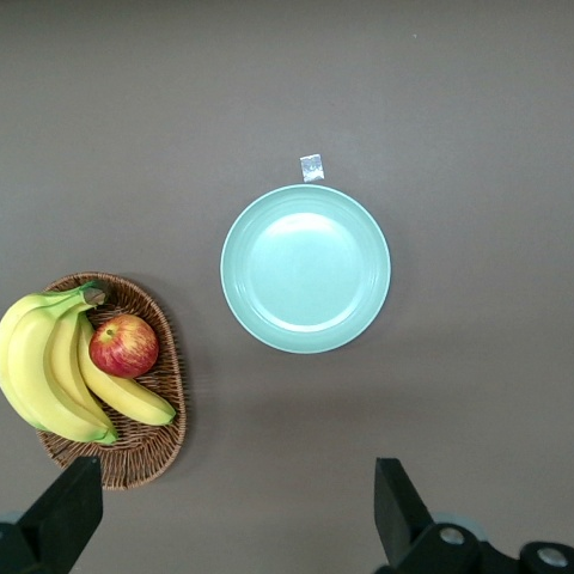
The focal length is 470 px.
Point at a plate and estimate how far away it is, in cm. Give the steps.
Pixel: (306, 256)
Edges: (221, 268), (390, 268)
Size in the image = 390 − 221 = 169 px
Physical size ≈ 19.7 cm
Depth = focal length × physical size / size in the image = 470 × 19.7 / 169 = 54.8 cm
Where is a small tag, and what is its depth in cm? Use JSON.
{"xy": [311, 162], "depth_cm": 54.8}
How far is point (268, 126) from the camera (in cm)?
54.9
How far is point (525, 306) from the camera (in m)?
0.54
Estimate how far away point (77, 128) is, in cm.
57.6
